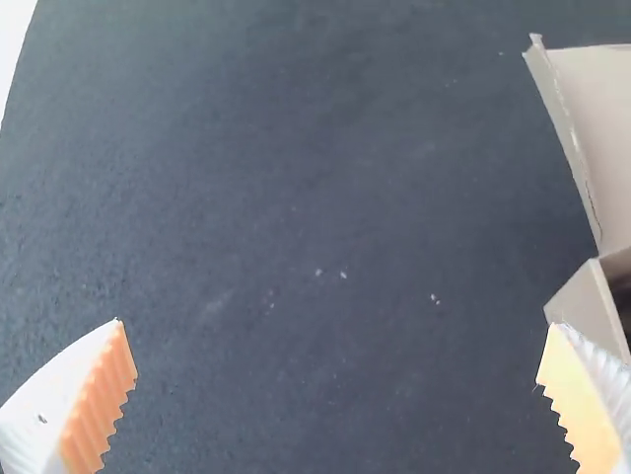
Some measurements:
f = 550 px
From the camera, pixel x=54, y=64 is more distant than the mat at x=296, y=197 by 8 centimetres.
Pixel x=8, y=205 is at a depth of 39 centimetres.
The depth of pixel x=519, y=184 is 37 centimetres.
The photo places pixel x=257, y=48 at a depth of 44 centimetres.
